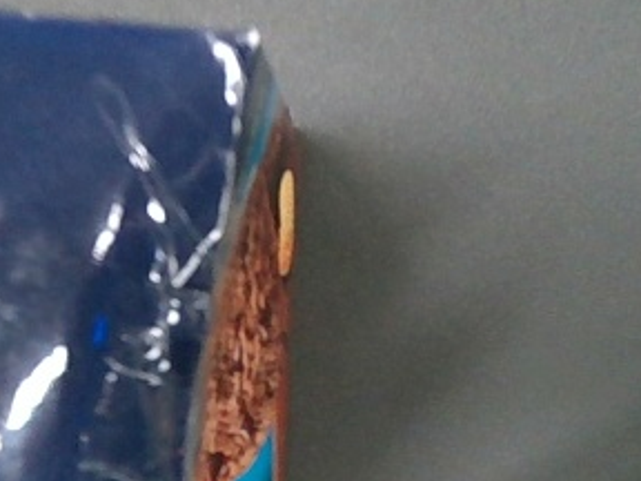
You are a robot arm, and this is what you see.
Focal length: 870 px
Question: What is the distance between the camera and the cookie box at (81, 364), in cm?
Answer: Around 9.0 cm.

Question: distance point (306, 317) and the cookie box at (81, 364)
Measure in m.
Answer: I get 0.121 m.

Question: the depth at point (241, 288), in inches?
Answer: It's roughly 4.7 in from the lens.

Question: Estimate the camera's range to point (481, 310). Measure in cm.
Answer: That's 20.8 cm.

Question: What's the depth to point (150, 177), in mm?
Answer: 91 mm.

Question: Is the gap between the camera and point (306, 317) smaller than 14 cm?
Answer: no

